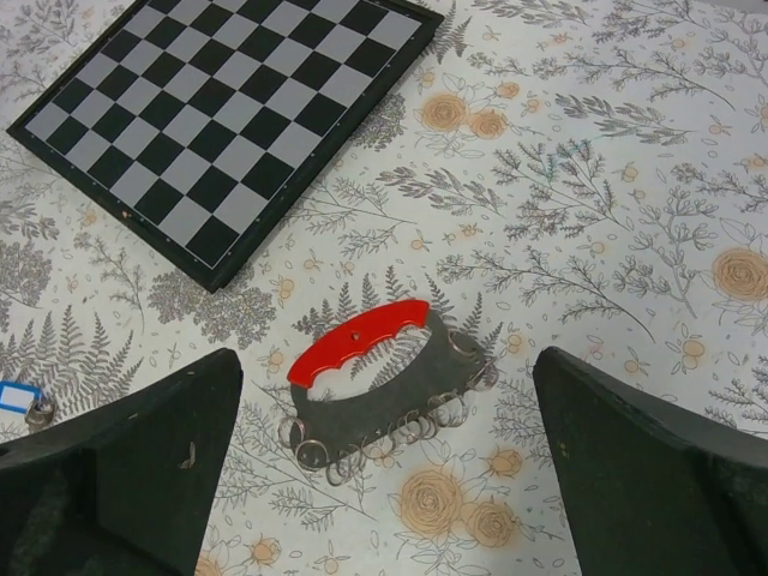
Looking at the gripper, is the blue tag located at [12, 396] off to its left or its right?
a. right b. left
b. left
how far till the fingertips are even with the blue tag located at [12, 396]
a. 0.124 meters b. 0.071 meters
a. 0.124 meters
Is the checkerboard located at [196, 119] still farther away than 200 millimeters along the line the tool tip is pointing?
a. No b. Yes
b. Yes
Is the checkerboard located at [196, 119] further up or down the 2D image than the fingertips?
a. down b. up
b. up
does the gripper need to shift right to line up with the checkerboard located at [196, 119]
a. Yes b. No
b. No
